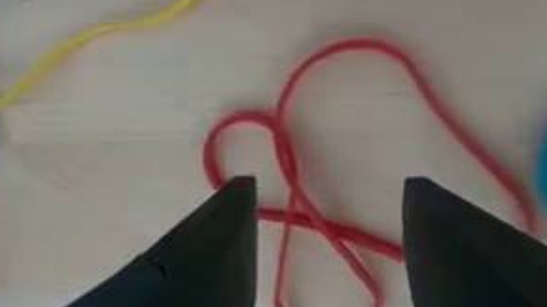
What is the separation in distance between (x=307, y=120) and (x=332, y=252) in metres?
0.035

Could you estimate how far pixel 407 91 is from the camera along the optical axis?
133mm

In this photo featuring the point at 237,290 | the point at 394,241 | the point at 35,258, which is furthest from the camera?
the point at 35,258

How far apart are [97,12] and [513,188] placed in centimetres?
10.3

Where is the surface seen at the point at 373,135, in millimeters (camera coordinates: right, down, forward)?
(22, -4, 139)

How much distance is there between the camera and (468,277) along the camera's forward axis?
79mm

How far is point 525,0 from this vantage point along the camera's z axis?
120 millimetres

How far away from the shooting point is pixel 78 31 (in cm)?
14.5

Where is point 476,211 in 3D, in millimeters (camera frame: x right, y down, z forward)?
(30, 8, 92)

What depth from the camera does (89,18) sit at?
0.469 feet

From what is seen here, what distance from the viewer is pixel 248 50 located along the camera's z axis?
0.137 meters

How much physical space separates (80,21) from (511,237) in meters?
0.108

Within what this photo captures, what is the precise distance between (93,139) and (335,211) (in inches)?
2.53

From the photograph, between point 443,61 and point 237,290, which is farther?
point 443,61

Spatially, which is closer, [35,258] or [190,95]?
[190,95]

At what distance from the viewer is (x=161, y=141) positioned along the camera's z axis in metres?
0.153

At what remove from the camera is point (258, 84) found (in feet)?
0.459

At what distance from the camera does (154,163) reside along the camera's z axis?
0.156 m

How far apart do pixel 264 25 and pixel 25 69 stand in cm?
6.5

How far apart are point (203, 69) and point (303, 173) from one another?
0.034m

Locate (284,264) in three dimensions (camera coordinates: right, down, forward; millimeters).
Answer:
(3, 28, 159)

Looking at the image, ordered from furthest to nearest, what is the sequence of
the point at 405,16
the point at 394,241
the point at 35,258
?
1. the point at 35,258
2. the point at 394,241
3. the point at 405,16

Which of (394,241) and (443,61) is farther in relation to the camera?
(394,241)
